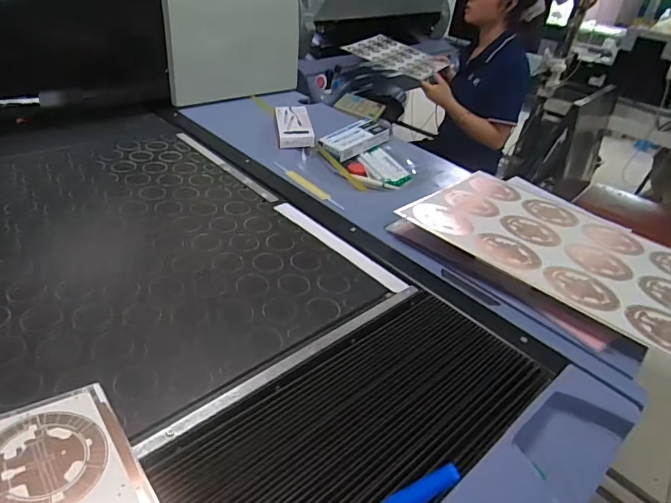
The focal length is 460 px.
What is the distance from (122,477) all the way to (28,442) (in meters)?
0.083

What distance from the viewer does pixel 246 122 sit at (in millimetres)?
1030

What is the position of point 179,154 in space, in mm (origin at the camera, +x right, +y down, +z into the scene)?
(-292, -180, 832)

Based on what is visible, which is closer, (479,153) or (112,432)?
(112,432)

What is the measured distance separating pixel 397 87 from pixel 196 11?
1.148m

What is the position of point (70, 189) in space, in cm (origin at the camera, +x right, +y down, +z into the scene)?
(-41.9, -9.8, 69.2)

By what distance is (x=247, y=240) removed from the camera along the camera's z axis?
2.112 feet

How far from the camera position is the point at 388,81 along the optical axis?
1.972 metres

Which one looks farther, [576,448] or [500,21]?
[500,21]

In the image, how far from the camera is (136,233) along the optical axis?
24.60 inches

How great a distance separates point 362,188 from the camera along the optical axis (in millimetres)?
850

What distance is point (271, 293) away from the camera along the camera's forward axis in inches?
22.13

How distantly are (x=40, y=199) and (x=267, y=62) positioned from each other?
0.661m

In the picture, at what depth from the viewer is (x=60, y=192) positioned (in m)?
0.680

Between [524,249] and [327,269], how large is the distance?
281 mm

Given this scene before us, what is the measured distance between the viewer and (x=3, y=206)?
2.078 feet

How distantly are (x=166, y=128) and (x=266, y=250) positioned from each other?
47.8 centimetres

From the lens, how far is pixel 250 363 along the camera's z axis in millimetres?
468

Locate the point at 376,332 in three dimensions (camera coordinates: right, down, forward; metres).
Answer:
(0.046, 0.092, 0.527)

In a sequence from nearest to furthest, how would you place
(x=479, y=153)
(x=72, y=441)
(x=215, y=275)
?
(x=72, y=441), (x=215, y=275), (x=479, y=153)

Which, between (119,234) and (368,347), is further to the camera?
(119,234)

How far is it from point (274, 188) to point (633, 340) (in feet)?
1.755

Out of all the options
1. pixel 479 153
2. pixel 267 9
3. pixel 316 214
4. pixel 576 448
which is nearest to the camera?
pixel 576 448
